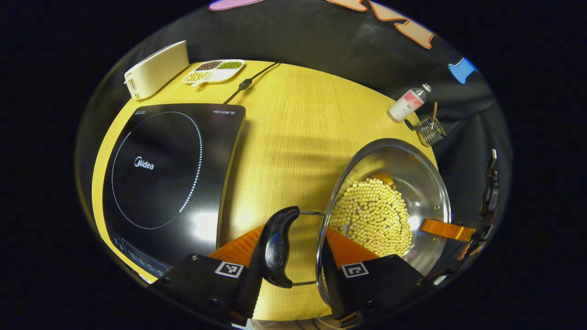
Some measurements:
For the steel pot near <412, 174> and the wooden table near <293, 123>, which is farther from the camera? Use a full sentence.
Between the steel pot near <412, 174> and the wooden table near <293, 123>, the one lying at greater depth is the wooden table.
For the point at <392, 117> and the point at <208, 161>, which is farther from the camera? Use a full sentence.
Between the point at <392, 117> and the point at <208, 161>, the one lying at greater depth is the point at <392, 117>.
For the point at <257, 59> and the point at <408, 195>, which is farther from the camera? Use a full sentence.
Between the point at <257, 59> and the point at <408, 195>, the one lying at greater depth is the point at <257, 59>.
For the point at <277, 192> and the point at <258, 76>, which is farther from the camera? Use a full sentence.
Between the point at <277, 192> and the point at <258, 76>, the one lying at greater depth is the point at <258, 76>.
